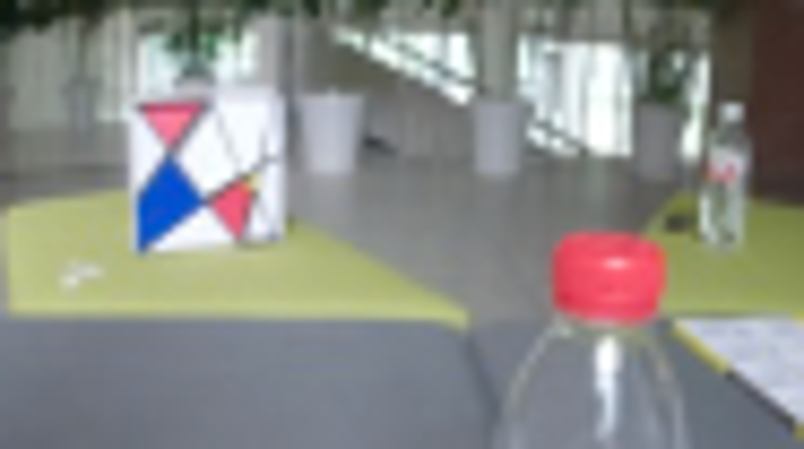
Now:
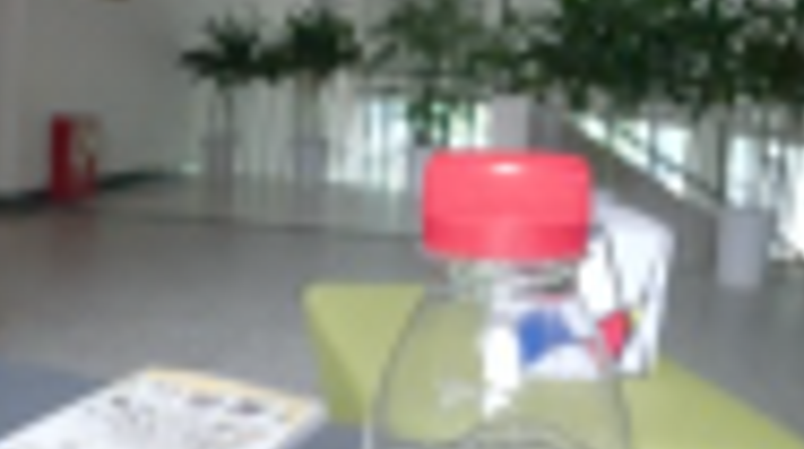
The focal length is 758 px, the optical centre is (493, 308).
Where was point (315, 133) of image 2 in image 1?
[86, 76]
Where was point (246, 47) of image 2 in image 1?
[15, 1]
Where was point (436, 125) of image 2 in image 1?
[204, 55]
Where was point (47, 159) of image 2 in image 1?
out of view
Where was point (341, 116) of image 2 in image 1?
[112, 56]
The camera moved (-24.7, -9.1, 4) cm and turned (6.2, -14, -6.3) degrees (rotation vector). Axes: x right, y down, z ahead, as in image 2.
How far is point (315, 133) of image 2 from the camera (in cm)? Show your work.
In image 1: (86, 76)
Lens distortion: too large to triangulate
Depth: about 652.9 cm
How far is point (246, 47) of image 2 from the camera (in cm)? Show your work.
In image 1: (15, 1)
Lens distortion: too large to triangulate
Depth: about 605.8 cm
